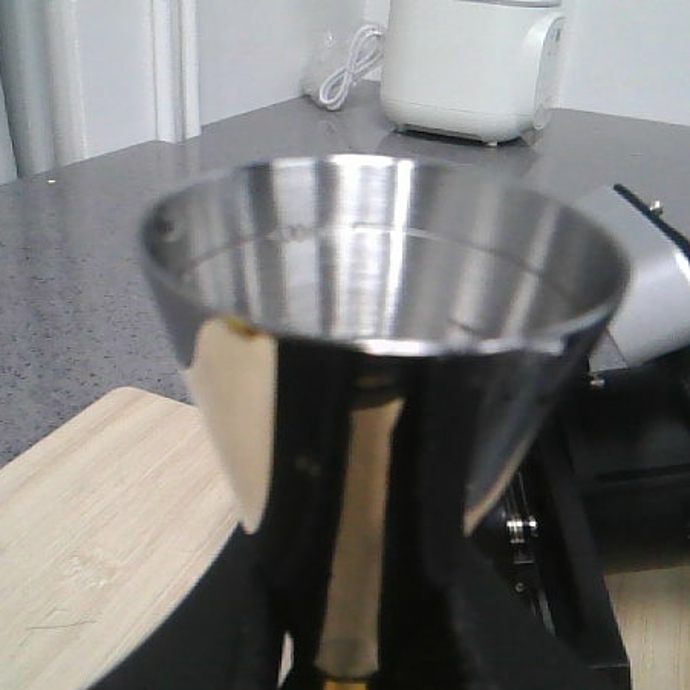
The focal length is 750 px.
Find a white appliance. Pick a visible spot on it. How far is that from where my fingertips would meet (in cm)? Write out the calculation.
Where the fingertips would meet: pixel (347, 551), depth ≈ 11.6 cm
White appliance: pixel (468, 65), depth ≈ 89.1 cm
Forward = object depth − fingertip depth = 89.1 − 11.6 = 77.5 cm
Right of the fingertips ≈ 14.0 cm
Down from the fingertips ≈ -35.2 cm
Distance = √(forward² + right² + down²) = √(77.5² + 14.0² + (-35.2)²) = 86.3 cm
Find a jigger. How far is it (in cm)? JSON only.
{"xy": [381, 320], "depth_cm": 11.2}
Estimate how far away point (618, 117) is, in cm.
117.8
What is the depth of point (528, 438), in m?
0.074
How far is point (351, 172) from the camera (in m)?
0.106
